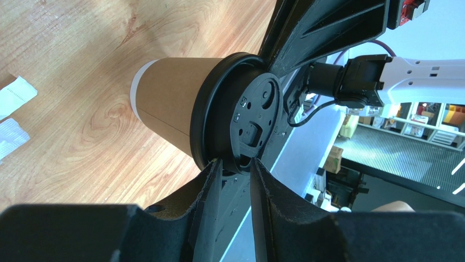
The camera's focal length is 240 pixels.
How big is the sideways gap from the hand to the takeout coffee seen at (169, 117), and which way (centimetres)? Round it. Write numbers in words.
four centimetres to the left

